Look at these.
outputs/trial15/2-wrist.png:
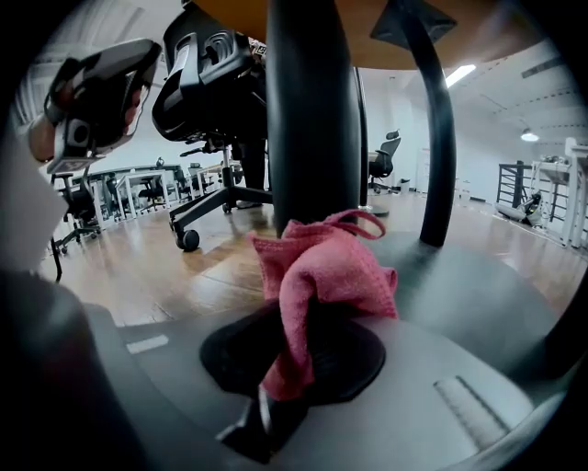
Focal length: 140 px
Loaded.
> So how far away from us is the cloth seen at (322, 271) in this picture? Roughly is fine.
roughly 0.09 m
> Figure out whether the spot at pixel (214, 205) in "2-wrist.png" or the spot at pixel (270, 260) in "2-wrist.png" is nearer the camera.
the spot at pixel (270, 260) in "2-wrist.png"
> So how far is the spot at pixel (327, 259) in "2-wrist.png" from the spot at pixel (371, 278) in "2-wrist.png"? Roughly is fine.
roughly 0.03 m
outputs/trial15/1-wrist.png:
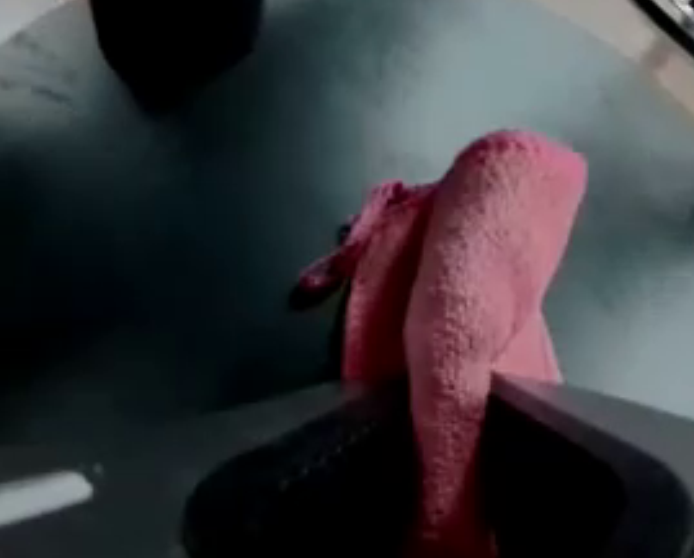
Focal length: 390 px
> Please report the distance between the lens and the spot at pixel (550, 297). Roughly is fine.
roughly 0.14 m
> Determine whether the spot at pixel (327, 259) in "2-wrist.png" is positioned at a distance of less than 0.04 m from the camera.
no
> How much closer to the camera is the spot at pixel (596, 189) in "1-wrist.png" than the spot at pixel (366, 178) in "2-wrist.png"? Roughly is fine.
0.49 m
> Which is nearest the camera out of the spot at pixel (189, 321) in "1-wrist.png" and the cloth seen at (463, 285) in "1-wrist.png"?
the cloth seen at (463, 285) in "1-wrist.png"
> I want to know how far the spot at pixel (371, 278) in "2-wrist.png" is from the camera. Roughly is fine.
roughly 0.08 m
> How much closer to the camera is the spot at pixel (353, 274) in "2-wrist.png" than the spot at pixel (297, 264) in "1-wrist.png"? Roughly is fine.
0.05 m
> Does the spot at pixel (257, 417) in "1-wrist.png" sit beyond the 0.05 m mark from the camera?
yes
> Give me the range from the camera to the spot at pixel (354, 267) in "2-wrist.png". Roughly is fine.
roughly 0.08 m
